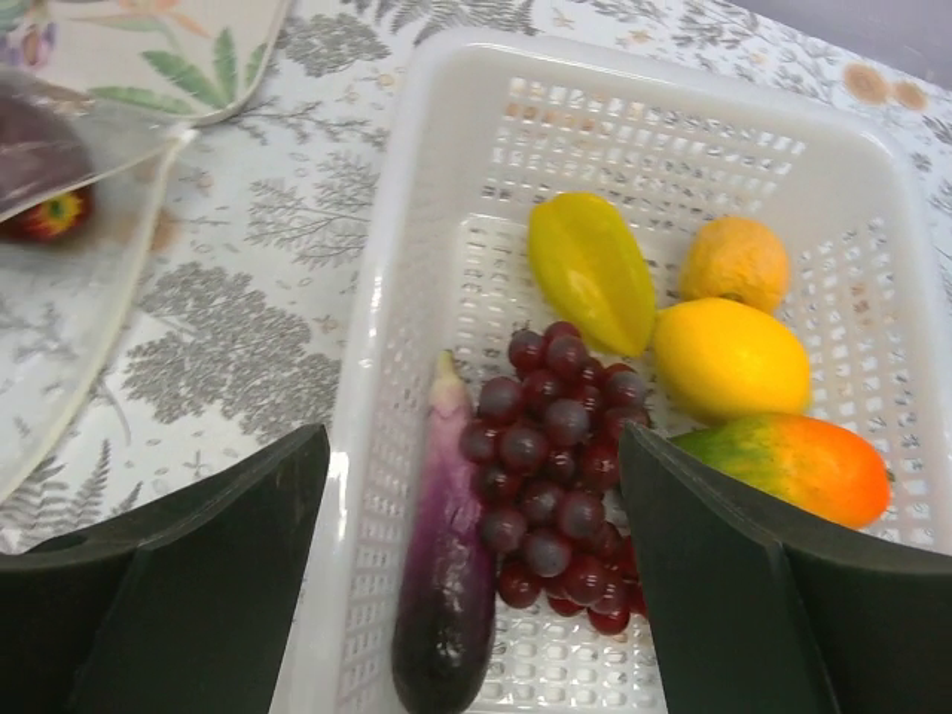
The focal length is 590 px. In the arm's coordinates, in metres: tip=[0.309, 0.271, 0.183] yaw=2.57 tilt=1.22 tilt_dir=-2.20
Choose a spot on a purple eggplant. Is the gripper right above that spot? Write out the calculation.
Purple eggplant: at (441, 653)
Spot straight below the gripper: (429, 496)
Error right in the picture ≈ 0.006 m
Error up in the picture ≈ -0.065 m
Picture right, in the arm's axes = (cos(yaw), sin(yaw)) = (cos(2.57), sin(2.57)) = (-0.841, 0.541)
Picture up, in the arm's axes = (-sin(yaw), cos(yaw)) = (-0.541, -0.841)
Move = error right × picture right + error up × picture up = 0.006 × (-0.841, 0.541) + (-0.065) × (-0.541, -0.841) = (0.030, 0.058) m
Goal = tip + move = (0.309, 0.271) + (0.030, 0.058) = (0.339, 0.329) m
Distance to move = √(0.030² + 0.058²) = 0.065 m
Lined up (within 0.02 m)? 0.065 ≥ 0.02, so no
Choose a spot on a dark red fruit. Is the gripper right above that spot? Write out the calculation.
Dark red fruit: at (521, 588)
Spot straight below the gripper: (429, 496)
Error right in the picture ≈ 0.042 m
Error up in the picture ≈ -0.039 m
Picture right, in the arm's axes = (cos(yaw), sin(yaw)) = (cos(2.57), sin(2.57)) = (-0.841, 0.541)
Picture up, in the arm's axes = (-sin(yaw), cos(yaw)) = (-0.541, -0.841)
Move = error right × picture right + error up × picture up = 0.042 × (-0.841, 0.541) + (-0.039) × (-0.541, -0.841) = (-0.014, 0.056) m
Goal = tip + move = (0.309, 0.271) + (-0.014, 0.056) = (0.295, 0.327) m
Distance to move = √((-0.014)² + 0.056²) = 0.058 m
Lined up (within 0.02 m)? 0.058 ≥ 0.02, so no
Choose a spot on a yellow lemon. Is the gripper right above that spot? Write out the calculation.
Yellow lemon: at (729, 360)
Spot straight below the gripper: (429, 496)
Error right in the picture ≈ 0.143 m
Error up in the picture ≈ 0.066 m
Picture right, in the arm's axes = (cos(yaw), sin(yaw)) = (cos(2.57), sin(2.57)) = (-0.841, 0.541)
Picture up, in the arm's axes = (-sin(yaw), cos(yaw)) = (-0.541, -0.841)
Move = error right × picture right + error up × picture up = 0.143 × (-0.841, 0.541) + 0.066 × (-0.541, -0.841) = (-0.156, 0.022) m
Goal = tip + move = (0.309, 0.271) + (-0.156, 0.022) = (0.153, 0.293) m
Distance to move = √((-0.156)² + 0.022²) = 0.158 m
Lined up (within 0.02 m)? 0.158 ≥ 0.02, so no
